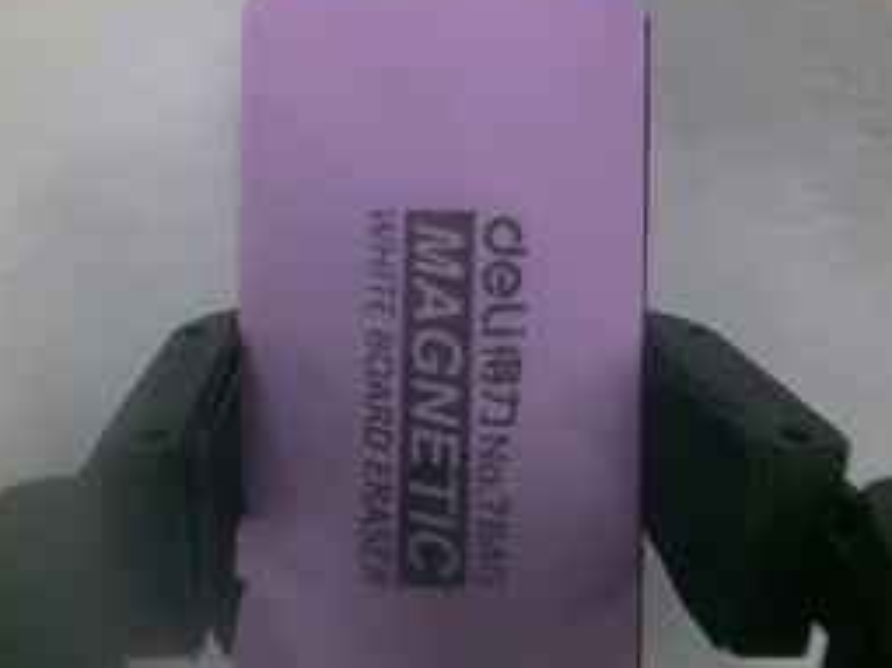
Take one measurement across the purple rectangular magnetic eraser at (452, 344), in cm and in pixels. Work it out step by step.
True size ≈ 4.5 cm
Endpoints: (247, 342), (638, 347)
Size in pixels = √((638 - 247)² + (347 - 342)²) = 391 px
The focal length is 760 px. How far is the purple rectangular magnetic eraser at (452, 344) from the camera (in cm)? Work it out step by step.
Depth = focal length · true size / size in pixels = 760 · 4.5 / 391 = 8.7 cm
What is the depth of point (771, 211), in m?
0.13
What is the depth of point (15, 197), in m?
0.14
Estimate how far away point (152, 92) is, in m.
0.14
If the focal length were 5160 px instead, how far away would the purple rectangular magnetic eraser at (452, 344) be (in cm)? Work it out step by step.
Depth = focal length · true size / size in pixels = 5160 · 4.5 / 391 = 59.4 cm
